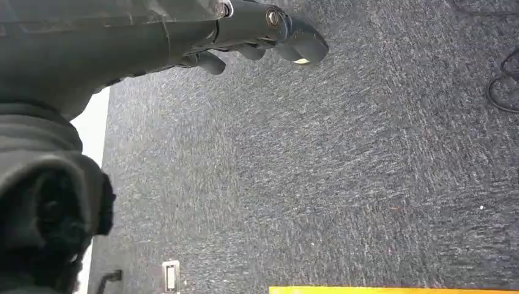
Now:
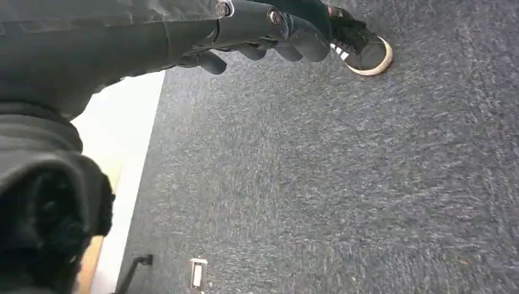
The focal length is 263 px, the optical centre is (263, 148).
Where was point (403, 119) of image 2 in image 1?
[336, 97]
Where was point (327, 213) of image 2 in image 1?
[283, 192]
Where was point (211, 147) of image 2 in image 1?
[169, 151]
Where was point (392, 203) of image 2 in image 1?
[335, 171]
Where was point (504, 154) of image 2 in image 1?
[412, 115]
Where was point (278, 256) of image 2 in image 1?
[246, 240]
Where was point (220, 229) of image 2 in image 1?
[187, 228]
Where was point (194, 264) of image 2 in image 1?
[166, 267]
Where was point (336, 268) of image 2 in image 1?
[297, 238]
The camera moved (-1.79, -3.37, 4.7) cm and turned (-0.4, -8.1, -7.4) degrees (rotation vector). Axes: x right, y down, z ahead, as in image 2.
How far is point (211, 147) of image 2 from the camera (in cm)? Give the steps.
Match in image 1: (169, 151)
Lens distortion: small
Without the rotation = (169, 151) rotated by (0.4, 8.1, 7.4) degrees = (210, 140)
Shift in y = 140 − 147 = -7 px, too small to triangulate
Estimated depth ≈ 108.7 cm
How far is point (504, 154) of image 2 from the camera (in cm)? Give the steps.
Match in image 1: (412, 115)
Lens distortion: small
Without the rotation = (412, 115) rotated by (0.4, 8.1, 7.4) degrees = (469, 134)
Shift in x = 469 − 504 = -35 px
Pixels from centre = 469 − 263 = 206 px
Depth = (focal length × move right − pixels from centre × move ahead) ÷ shift = (263 × (-1.79) − 206 × 4.7) ÷ (-35) = (-470.77 − 968.2) ÷ (-35) = -1438.97 ÷ (-35) = 41.1 cm
